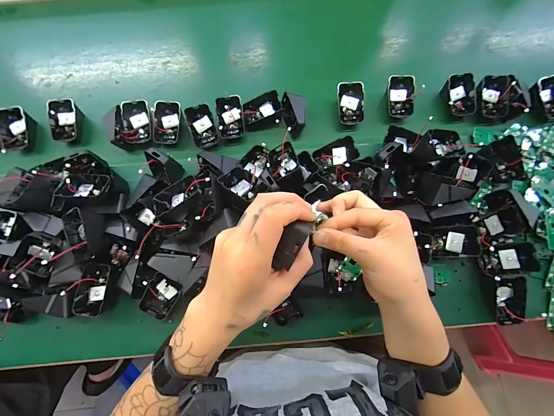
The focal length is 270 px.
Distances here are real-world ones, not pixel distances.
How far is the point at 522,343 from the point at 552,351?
0.103 m

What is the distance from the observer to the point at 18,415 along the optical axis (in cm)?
45.2

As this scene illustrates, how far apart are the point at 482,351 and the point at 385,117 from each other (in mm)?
995

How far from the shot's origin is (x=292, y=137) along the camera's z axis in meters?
0.477

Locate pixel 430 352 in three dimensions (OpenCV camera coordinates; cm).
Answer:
(14.7, 13.9, 26.2)

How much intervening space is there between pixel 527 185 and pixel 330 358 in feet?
1.325

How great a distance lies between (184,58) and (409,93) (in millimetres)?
423

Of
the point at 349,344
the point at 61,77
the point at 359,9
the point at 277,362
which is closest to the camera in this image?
the point at 277,362

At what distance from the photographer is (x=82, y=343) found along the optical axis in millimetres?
391

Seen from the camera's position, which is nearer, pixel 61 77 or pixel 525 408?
pixel 61 77

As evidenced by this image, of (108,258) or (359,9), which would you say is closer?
(108,258)

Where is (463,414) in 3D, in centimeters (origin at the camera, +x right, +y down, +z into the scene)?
(19.6, 21.7, 28.8)

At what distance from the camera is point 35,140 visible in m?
0.483

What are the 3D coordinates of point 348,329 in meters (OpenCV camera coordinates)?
(0.103, 0.175, 0.395)

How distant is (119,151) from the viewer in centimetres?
48.1

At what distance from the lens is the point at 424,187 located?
407mm

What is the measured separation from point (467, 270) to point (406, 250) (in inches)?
9.43

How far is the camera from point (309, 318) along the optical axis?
39.5 centimetres

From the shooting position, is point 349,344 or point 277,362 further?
point 349,344

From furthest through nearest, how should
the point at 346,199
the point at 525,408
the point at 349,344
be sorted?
the point at 525,408
the point at 349,344
the point at 346,199

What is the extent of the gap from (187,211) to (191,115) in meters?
0.171

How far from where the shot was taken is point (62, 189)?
0.392 m

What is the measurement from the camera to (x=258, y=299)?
22.3 cm
